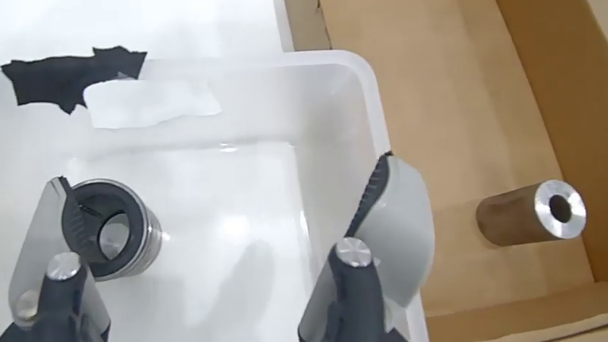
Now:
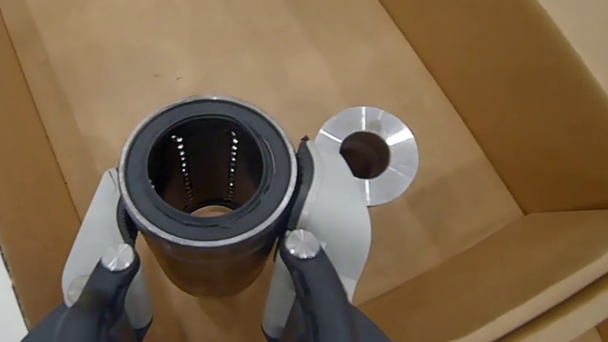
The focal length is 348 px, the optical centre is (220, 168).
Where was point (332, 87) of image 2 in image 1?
[507, 162]
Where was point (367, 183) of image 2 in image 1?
[559, 225]
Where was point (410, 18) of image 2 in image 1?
[565, 140]
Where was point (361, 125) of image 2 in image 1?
[560, 192]
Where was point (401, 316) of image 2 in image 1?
[546, 310]
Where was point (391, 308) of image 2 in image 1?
[531, 307]
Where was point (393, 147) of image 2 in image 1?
[575, 210]
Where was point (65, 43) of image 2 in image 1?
hidden
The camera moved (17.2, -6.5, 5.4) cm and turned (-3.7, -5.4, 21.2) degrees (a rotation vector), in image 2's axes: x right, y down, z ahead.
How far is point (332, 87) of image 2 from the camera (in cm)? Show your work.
Match in image 1: (507, 162)
Lens distortion: too large to triangulate
Depth ≈ 18.2 cm
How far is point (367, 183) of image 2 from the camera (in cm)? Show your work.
Match in image 1: (559, 225)
Lens distortion: too large to triangulate
Depth ≈ 12.3 cm
